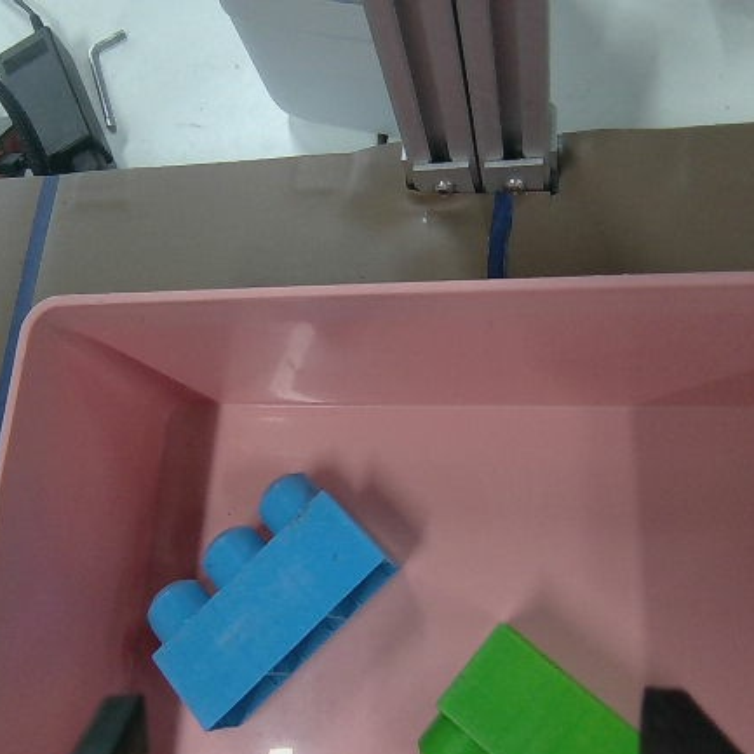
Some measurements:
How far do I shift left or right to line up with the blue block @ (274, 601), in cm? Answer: 3.3 centimeters left
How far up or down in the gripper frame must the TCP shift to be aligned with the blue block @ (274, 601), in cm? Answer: 2.9 centimeters down
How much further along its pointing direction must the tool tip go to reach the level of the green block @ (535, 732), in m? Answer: 0.107 meters
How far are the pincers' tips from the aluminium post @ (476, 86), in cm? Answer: 23.9 centimeters
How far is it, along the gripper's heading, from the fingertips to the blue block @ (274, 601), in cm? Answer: 14.8 centimeters
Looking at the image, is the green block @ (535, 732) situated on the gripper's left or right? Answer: Right
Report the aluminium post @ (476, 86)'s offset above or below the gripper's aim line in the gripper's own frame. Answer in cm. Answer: 16.6 centimeters up
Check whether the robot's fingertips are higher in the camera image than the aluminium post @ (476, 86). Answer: No
